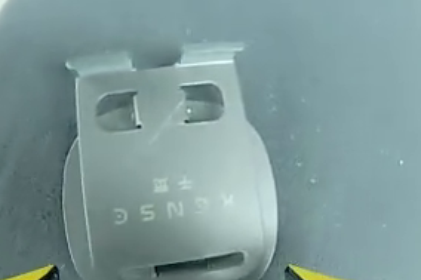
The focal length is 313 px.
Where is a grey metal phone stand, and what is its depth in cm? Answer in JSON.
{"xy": [165, 190], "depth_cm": 10.3}
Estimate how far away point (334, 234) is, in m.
0.126
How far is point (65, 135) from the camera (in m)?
0.124
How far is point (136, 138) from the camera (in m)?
0.106
